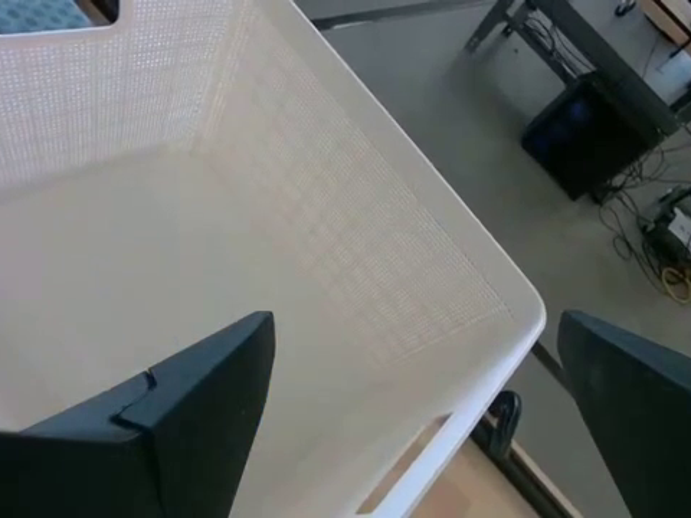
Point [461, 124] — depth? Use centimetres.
254.3cm
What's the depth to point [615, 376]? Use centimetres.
8.2cm
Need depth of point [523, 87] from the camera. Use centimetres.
309.0cm
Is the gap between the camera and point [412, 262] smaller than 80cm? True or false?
true
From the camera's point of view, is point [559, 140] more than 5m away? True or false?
false
